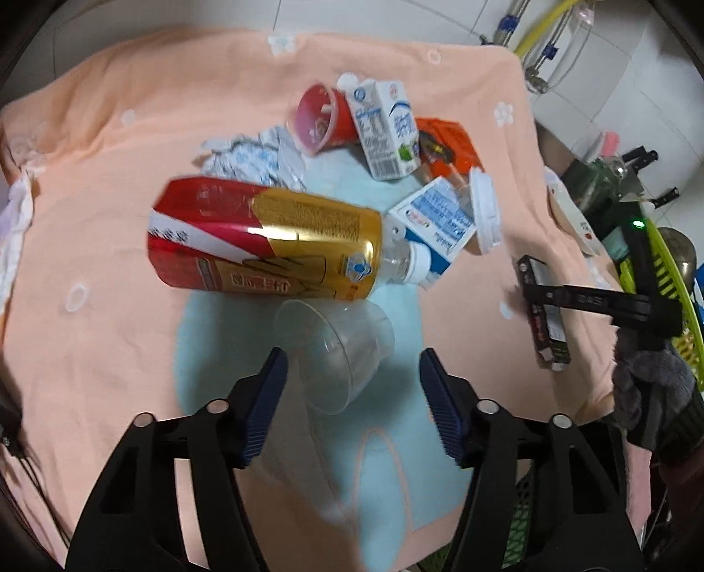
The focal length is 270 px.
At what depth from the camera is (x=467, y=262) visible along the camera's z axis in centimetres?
26.0

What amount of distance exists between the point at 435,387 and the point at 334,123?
259mm

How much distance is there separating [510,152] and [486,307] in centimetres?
30.7

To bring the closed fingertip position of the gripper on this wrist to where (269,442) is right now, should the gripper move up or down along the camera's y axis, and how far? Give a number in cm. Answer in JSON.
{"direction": "down", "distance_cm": 5.8}

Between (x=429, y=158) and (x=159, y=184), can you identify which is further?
(x=429, y=158)

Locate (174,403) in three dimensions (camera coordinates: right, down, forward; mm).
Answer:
(-108, 71, 125)

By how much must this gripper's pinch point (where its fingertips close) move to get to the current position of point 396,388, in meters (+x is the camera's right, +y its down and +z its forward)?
(0.029, 0.036, 0.044)

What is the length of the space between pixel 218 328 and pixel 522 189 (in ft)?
1.53

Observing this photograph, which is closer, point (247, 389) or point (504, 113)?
point (247, 389)

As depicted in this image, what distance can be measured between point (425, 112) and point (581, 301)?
34.6 centimetres

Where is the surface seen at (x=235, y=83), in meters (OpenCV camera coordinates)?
(-0.148, -0.250, 0.246)

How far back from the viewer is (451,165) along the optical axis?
0.27 metres

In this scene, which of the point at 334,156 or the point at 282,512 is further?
the point at 334,156

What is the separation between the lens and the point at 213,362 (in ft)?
0.48

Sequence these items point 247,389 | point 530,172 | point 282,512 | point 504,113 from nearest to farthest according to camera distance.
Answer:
point 247,389 < point 282,512 < point 504,113 < point 530,172

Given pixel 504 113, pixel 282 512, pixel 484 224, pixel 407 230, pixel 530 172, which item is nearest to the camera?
pixel 282 512

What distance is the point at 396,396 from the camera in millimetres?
171

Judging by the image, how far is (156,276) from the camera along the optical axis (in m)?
0.16

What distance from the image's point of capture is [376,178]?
0.933 feet

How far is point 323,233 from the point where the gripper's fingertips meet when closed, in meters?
0.07

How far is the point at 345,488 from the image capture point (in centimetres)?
13.0

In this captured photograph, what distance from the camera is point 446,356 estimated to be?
19.8cm

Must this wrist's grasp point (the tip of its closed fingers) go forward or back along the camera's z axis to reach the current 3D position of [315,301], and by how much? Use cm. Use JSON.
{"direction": "forward", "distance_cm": 2.9}

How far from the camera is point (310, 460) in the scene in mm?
135

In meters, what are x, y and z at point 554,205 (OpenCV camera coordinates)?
(0.373, -0.147, 0.389)

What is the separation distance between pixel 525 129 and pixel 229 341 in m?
0.53

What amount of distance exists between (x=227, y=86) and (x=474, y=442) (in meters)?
0.39
